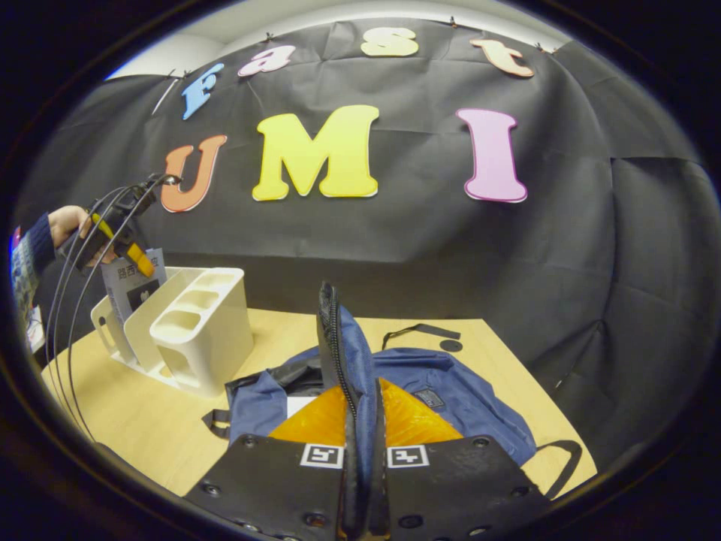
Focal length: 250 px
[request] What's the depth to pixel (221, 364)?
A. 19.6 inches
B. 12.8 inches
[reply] B. 12.8 inches
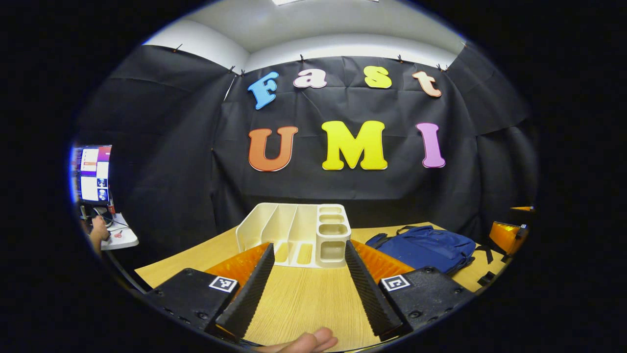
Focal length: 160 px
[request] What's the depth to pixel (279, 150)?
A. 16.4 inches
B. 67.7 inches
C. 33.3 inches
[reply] C. 33.3 inches
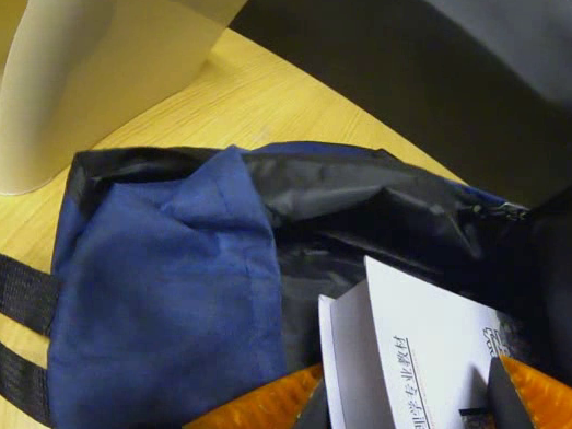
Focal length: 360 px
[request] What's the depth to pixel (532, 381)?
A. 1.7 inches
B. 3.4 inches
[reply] B. 3.4 inches
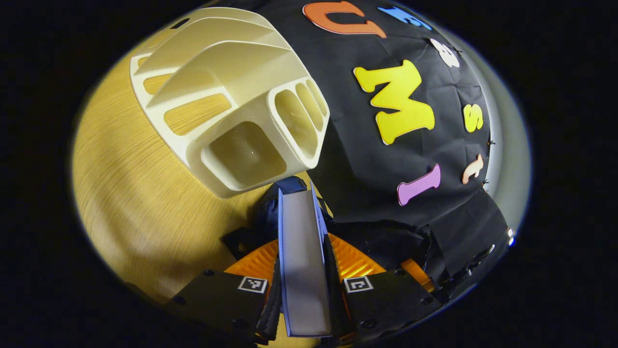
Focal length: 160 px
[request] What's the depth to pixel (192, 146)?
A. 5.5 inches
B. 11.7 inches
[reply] A. 5.5 inches
